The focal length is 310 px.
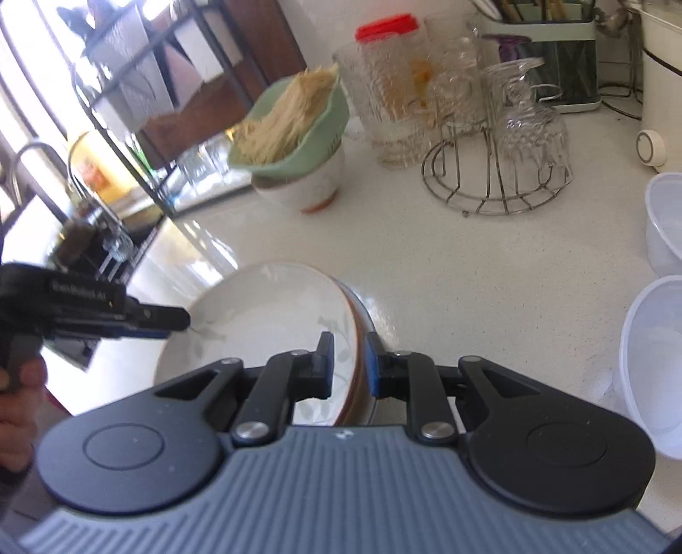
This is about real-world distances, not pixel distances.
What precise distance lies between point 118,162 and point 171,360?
85.3 cm

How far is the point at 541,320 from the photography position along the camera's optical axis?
0.192m

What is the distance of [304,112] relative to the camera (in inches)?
10.24

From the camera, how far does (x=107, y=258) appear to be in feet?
2.156

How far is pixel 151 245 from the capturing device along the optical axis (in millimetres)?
535

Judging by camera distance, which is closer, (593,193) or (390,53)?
(593,193)

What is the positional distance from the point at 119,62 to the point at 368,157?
42.1 centimetres

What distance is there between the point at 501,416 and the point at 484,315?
0.175m

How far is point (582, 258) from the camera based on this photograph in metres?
0.205

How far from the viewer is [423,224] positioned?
29.8 cm

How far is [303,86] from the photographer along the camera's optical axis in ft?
0.827

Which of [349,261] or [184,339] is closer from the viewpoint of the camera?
[184,339]

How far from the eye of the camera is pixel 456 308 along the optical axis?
22.8 centimetres

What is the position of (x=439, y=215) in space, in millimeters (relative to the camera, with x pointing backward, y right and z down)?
(-298, 94, -44)

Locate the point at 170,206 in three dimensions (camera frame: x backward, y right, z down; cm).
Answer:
(-54.2, -34.2, -10.6)

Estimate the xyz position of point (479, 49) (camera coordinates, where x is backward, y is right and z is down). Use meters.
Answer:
(-0.272, 0.153, -0.240)

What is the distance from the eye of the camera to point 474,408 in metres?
0.068

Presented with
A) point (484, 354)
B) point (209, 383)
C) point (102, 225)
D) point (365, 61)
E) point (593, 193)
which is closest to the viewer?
point (209, 383)

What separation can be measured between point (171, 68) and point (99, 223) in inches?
23.00

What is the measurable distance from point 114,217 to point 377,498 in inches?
38.25

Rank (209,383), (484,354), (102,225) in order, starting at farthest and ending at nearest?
(102,225), (484,354), (209,383)

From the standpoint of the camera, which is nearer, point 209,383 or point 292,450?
point 292,450

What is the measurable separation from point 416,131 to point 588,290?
26.0 cm
